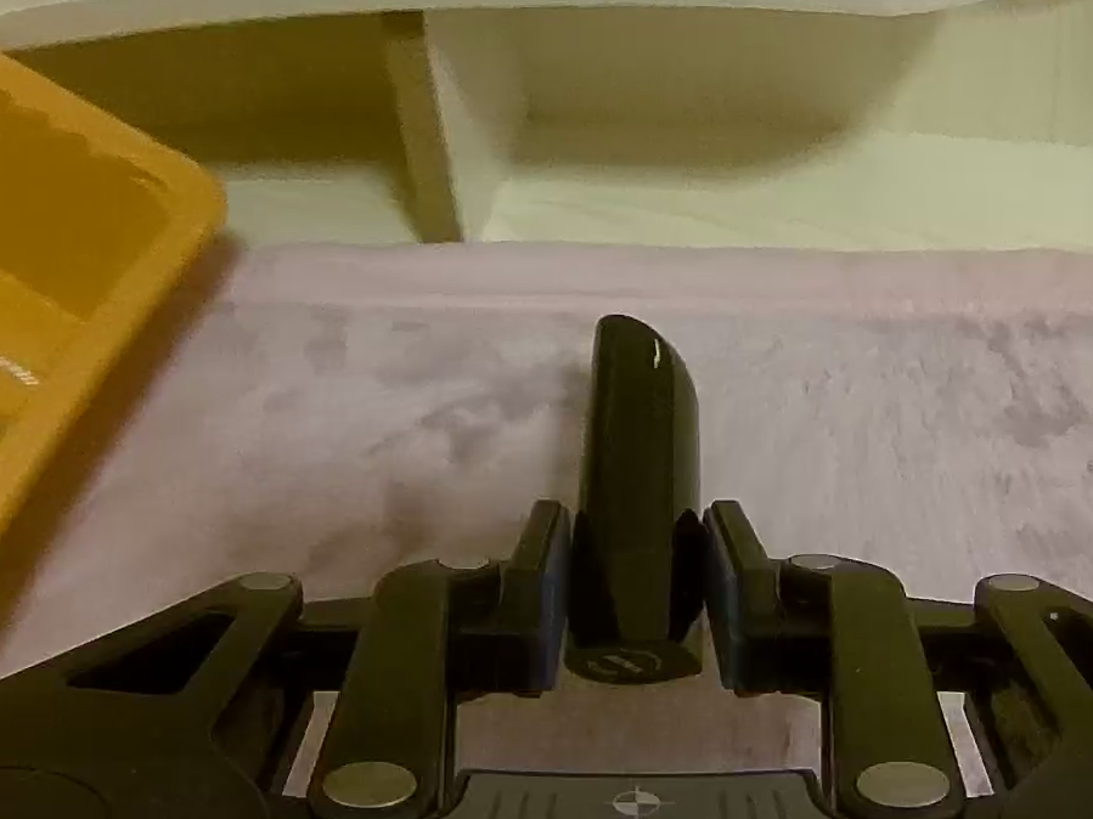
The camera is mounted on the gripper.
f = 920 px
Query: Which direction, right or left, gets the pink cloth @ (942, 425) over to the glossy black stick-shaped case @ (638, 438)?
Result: Left
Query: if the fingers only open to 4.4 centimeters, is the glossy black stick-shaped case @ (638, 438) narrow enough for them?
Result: Yes
